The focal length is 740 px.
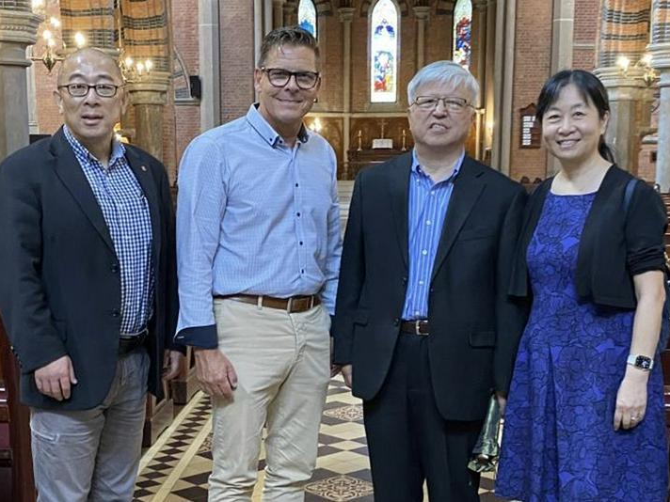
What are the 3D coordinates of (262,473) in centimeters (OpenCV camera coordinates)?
(-39, 120, 397)

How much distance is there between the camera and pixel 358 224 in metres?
2.38

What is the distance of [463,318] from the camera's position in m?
2.21

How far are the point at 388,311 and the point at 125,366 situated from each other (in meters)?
0.82

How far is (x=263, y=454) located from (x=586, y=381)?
2677 millimetres

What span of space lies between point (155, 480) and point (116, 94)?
7.89 ft

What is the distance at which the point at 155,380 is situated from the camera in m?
2.34

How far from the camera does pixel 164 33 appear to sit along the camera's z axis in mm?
13609

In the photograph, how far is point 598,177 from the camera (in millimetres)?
2062

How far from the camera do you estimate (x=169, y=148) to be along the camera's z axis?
15669mm

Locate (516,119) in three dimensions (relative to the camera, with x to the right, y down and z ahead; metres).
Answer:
(4.15, -3.01, 16.94)

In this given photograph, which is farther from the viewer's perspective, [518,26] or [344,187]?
[344,187]

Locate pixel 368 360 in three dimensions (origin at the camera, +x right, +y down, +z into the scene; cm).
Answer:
(10, 34, 228)

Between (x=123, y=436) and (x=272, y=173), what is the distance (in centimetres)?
96

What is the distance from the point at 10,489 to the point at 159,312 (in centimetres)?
113

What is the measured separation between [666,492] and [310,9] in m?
23.6

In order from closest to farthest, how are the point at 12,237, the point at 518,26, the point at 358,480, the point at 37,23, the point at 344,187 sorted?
the point at 12,237 → the point at 358,480 → the point at 37,23 → the point at 518,26 → the point at 344,187

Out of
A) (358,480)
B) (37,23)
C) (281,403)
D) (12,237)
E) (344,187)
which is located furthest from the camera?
(344,187)

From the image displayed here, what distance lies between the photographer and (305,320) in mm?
2355

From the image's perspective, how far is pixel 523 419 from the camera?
6.97 feet

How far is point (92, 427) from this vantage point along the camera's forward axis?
220cm

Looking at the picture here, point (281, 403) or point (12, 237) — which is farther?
point (281, 403)
